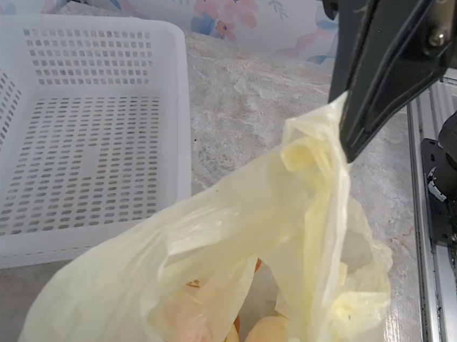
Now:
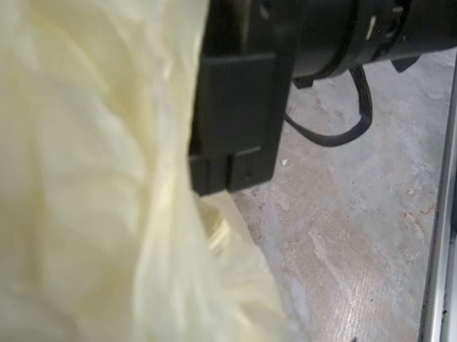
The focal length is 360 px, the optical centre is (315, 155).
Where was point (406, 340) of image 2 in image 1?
[412, 336]
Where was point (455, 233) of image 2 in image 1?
[434, 244]
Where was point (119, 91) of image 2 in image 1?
moved
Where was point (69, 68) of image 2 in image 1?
moved
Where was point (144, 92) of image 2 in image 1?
moved
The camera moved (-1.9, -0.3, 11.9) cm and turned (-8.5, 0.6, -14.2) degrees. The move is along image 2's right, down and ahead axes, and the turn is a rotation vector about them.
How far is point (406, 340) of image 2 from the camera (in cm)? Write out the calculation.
In image 1: (412, 336)
Lens distortion: small, but non-square pixels can throw off triangulation
Depth by eye ≈ 33.8 cm
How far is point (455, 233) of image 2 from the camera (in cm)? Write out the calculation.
In image 1: (434, 244)
Lens distortion: small, but non-square pixels can throw off triangulation
Depth by eye ≈ 40.9 cm
